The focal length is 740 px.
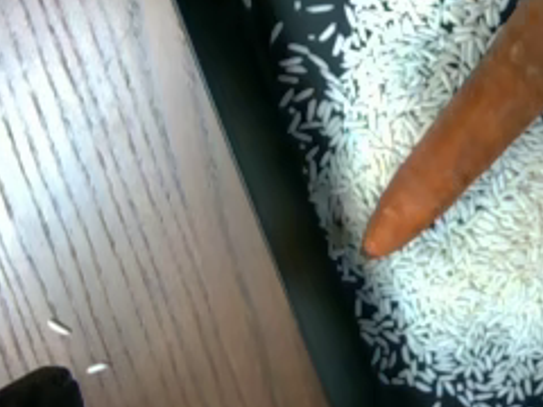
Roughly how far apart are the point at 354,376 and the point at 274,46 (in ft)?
0.361

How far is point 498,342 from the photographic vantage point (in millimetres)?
240

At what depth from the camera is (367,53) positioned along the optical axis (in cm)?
21.4

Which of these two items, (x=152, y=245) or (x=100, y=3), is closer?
(x=100, y=3)

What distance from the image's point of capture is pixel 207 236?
24.1cm

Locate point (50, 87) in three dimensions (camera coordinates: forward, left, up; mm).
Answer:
(229, 63, 35)

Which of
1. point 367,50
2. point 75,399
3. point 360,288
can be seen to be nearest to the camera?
point 75,399

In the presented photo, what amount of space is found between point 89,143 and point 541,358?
161 mm

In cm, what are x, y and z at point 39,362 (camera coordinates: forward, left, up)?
(26.0, 7.2, -5.1)

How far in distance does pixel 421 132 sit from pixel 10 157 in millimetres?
123

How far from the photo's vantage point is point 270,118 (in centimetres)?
22.1

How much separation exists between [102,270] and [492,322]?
0.126 m

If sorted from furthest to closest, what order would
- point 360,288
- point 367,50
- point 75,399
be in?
point 360,288, point 367,50, point 75,399

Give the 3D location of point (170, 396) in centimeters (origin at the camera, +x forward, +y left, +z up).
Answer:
(26.1, 3.1, -6.4)

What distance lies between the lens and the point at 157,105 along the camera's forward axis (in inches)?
9.00

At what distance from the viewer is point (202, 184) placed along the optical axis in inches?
9.28

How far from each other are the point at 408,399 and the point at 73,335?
0.111m

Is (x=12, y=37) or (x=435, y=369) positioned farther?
(x=435, y=369)

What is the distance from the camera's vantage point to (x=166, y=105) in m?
0.228

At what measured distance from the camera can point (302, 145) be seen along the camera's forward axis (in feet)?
0.737

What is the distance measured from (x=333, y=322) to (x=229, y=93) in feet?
0.271

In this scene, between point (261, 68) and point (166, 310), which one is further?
point (166, 310)

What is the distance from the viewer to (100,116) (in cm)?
23.1
